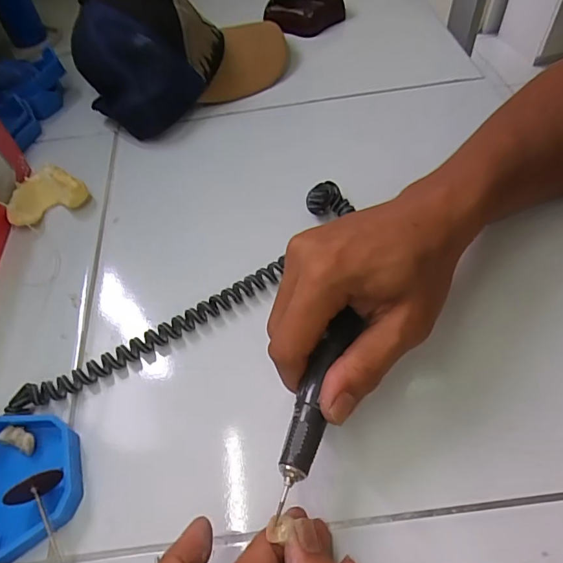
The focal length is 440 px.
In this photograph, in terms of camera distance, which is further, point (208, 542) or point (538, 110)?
point (538, 110)

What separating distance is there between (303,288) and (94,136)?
1.206 feet

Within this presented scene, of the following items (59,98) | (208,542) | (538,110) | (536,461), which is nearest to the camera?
(208,542)

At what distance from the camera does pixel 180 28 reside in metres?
0.443

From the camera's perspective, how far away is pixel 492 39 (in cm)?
222.3

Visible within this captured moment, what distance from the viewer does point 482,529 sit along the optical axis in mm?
237

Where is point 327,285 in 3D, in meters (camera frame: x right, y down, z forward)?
(0.024, 0.002, 0.233)

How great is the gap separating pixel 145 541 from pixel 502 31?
2.661 meters

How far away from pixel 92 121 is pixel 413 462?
18.24 inches

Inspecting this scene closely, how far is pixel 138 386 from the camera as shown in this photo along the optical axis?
0.969 feet

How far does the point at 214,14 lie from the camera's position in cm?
84.4

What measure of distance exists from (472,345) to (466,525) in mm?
113

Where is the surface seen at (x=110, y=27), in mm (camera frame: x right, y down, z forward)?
(-167, -248, 428)

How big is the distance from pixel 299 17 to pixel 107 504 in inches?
22.56

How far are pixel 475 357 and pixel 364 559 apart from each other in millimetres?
145

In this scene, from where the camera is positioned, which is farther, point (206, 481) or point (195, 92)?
point (195, 92)

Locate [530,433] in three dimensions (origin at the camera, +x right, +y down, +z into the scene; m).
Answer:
(0.146, 0.089, 0.266)

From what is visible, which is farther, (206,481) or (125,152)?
(125,152)

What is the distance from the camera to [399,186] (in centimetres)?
60.6

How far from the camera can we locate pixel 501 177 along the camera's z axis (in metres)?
0.283

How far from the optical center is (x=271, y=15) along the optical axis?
585 mm

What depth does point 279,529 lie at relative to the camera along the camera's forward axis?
0.209 m

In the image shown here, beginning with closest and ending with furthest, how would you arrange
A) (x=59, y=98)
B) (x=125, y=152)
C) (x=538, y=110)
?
1. (x=538, y=110)
2. (x=125, y=152)
3. (x=59, y=98)
